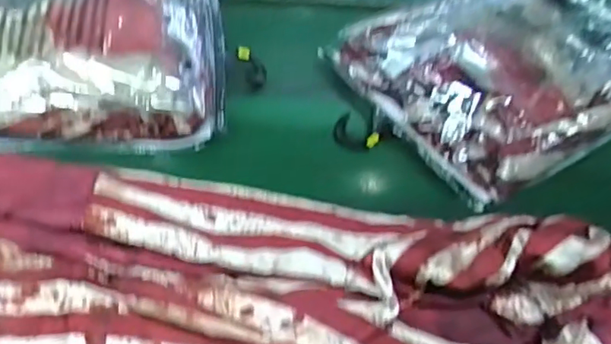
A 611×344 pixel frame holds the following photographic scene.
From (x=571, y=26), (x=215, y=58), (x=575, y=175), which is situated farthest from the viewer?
(x=575, y=175)

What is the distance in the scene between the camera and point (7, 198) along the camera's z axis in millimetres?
483

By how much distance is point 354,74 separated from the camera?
0.807m

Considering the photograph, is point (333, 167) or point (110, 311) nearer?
point (110, 311)

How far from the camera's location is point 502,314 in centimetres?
57.2

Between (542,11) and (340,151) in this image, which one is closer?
(340,151)

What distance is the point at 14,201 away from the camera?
485 millimetres

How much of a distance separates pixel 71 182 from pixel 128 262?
9.6 centimetres

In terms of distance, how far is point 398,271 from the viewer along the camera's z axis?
21.55 inches

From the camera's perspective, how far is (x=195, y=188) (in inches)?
22.73

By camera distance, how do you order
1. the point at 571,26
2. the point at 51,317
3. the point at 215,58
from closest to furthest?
1. the point at 51,317
2. the point at 215,58
3. the point at 571,26

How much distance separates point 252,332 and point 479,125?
39.0 cm

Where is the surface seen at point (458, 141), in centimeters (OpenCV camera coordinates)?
(17.9, -3.7, 70.4)

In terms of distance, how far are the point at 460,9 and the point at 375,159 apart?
26.4cm

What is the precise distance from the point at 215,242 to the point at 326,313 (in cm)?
12.0

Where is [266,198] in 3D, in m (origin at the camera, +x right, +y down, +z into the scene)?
(-0.041, 0.027, 0.581)

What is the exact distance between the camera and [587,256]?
54.0 centimetres

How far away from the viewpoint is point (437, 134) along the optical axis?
0.724m

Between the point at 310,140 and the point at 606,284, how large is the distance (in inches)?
14.11

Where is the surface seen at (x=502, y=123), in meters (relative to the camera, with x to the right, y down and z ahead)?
(0.229, -0.057, 0.705)

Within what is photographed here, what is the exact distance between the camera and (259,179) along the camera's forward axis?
76.6cm

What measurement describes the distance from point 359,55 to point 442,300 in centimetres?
36.2
